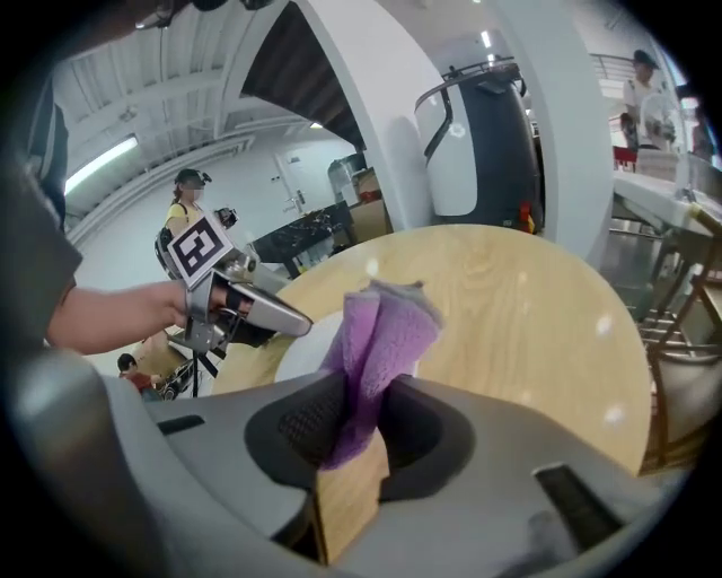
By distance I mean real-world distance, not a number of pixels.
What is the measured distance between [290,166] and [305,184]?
489 millimetres

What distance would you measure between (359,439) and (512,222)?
1.129 metres

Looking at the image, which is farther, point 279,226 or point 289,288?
point 279,226

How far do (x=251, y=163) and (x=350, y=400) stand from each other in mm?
3882

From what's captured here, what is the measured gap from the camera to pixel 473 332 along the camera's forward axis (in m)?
0.144

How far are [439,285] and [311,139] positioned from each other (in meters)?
4.523

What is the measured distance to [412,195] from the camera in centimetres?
102.0

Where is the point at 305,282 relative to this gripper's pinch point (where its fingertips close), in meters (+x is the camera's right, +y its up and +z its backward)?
(-0.118, 0.063, -0.286)

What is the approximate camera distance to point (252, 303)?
18.6cm

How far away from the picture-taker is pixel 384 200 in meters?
0.986

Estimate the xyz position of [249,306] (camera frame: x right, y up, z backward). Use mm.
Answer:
(-131, -24, -185)

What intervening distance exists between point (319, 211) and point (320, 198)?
3248 mm

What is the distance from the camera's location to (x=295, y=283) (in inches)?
16.14

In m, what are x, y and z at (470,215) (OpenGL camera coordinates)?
(0.665, 0.424, -0.859)

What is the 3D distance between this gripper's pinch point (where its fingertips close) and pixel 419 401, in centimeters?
5.2

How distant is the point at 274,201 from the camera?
2918 mm

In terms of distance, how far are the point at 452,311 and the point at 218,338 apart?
0.279 m

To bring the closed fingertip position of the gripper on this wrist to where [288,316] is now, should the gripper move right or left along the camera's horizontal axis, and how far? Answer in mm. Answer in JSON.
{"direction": "left", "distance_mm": 83}

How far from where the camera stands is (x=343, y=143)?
3.590 meters

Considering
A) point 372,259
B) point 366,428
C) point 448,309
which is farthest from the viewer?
point 372,259

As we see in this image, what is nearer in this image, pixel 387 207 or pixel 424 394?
pixel 424 394

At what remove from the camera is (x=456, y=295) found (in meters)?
0.192

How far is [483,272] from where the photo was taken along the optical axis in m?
0.202

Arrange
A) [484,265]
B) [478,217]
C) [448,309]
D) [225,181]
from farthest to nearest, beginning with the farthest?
[225,181], [478,217], [484,265], [448,309]

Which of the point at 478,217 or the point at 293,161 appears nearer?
the point at 478,217

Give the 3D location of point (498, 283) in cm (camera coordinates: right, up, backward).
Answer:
(17.2, 0.4, -17.6)

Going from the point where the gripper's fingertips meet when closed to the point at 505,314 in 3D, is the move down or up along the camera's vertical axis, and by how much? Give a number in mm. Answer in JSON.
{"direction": "up", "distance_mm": 25}
